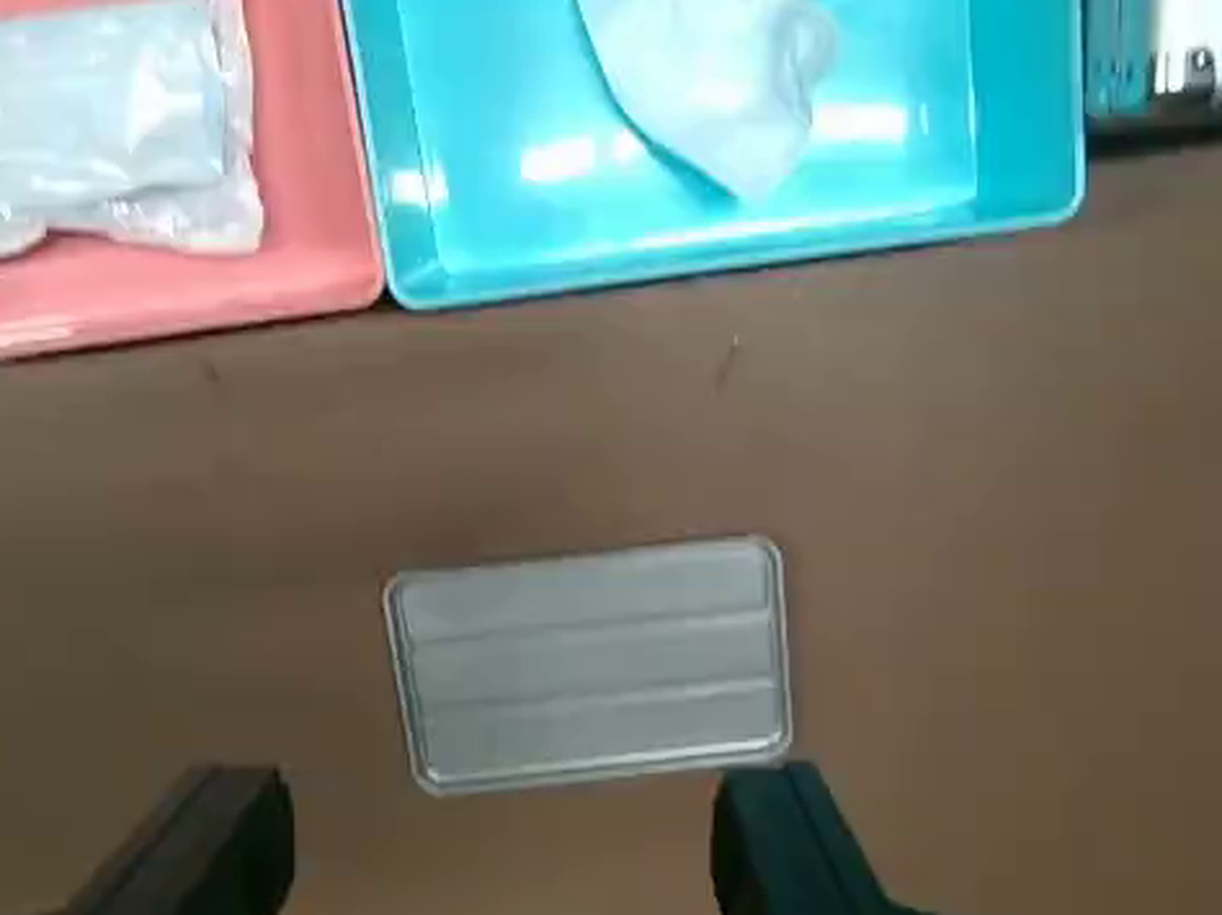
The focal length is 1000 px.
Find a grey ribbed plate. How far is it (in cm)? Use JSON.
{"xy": [589, 658], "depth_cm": 60.8}
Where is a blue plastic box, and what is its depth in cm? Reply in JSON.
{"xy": [1001, 207], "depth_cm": 50.8}
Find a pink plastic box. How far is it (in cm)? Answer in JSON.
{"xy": [76, 338], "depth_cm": 48.9}
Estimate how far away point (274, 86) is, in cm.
53.8
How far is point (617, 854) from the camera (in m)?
0.640
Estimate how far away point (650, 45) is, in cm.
52.0
